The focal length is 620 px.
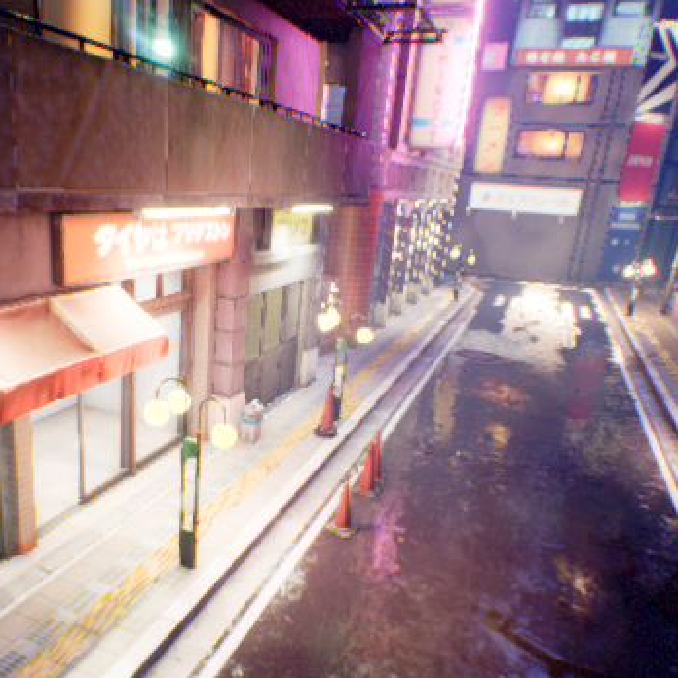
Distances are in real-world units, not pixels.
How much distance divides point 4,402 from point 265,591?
4.00 m

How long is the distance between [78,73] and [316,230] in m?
9.13

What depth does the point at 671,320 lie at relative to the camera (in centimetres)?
2884

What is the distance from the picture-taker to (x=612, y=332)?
26293 millimetres

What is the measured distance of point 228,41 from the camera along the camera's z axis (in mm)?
10979

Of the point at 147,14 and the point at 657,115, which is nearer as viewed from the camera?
the point at 147,14

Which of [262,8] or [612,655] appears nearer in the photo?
[612,655]

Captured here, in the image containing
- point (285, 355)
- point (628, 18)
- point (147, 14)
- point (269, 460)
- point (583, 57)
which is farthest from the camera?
point (628, 18)

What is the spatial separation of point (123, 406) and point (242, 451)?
2.47m

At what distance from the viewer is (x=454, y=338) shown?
22.5 meters

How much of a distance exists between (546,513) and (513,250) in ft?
107

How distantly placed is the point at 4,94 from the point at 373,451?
744 centimetres

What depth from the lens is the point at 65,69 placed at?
475cm

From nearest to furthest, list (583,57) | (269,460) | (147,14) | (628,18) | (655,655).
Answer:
(655,655), (147,14), (269,460), (583,57), (628,18)

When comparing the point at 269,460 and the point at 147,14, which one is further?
the point at 269,460

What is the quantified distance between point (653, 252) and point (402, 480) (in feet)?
158

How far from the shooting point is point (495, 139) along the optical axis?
3057 cm

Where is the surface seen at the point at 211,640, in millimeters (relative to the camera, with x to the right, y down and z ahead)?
(-1390, 3262, 6373)

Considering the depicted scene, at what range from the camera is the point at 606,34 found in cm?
6248

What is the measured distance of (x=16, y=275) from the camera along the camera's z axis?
588 centimetres

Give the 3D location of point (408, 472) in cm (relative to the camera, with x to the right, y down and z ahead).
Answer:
(117, 242, 1120)

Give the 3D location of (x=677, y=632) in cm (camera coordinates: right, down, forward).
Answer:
(396, 352, 772)

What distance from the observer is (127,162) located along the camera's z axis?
5.65m
